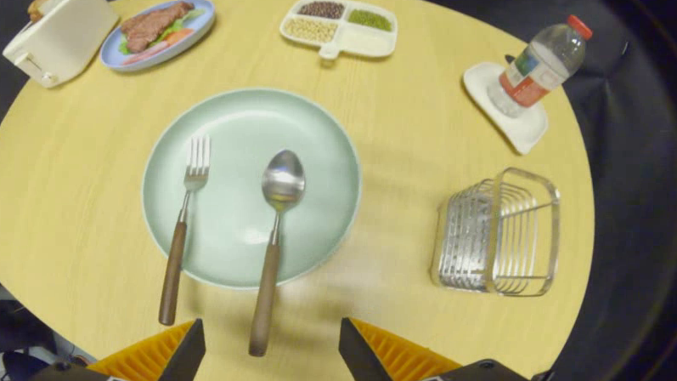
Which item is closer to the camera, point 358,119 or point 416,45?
point 358,119

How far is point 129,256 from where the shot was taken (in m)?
0.198

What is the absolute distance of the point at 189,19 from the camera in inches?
11.70

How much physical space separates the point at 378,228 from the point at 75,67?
50.8 centimetres

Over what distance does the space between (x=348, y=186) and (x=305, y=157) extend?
0.049 m

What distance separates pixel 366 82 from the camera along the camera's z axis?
0.295 m

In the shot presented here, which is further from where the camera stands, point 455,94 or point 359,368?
point 455,94

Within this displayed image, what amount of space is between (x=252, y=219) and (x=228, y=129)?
106 millimetres

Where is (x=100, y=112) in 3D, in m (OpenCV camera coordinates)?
(-0.305, -0.127, 0.246)

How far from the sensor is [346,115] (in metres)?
0.275

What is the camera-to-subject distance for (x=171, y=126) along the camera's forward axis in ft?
0.701

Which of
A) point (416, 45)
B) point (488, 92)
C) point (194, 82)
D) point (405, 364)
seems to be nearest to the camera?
point (405, 364)

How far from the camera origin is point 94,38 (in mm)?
236

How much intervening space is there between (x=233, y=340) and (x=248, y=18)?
1.563ft

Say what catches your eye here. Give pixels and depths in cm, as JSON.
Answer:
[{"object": "spoon", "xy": [274, 231], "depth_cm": 21.0}, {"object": "plate", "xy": [325, 147], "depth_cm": 24.6}, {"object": "table", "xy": [68, 191], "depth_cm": 20.6}]

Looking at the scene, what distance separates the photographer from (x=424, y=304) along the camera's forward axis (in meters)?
0.219

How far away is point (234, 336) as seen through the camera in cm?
19.0

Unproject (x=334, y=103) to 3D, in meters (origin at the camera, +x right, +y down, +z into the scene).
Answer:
(-0.001, -0.106, 0.279)
